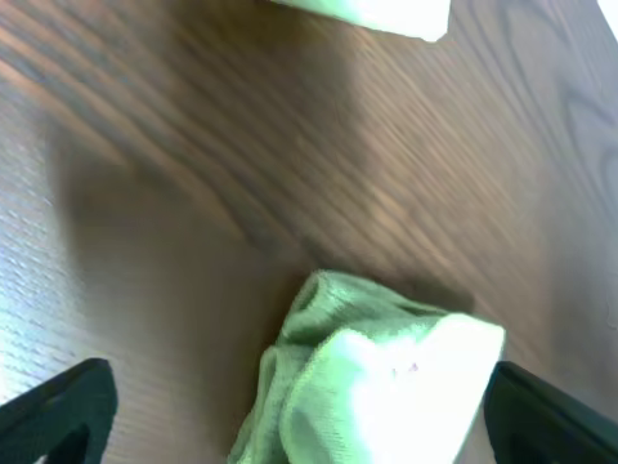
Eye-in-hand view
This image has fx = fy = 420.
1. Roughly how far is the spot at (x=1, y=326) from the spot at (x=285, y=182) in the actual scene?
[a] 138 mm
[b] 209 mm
a
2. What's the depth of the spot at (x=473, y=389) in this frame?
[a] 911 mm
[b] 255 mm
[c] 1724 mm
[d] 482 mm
b
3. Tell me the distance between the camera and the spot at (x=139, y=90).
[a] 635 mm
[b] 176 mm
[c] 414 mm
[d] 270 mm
b
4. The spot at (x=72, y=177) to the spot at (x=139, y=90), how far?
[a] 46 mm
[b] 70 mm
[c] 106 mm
a
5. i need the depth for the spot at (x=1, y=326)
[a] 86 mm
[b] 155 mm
b
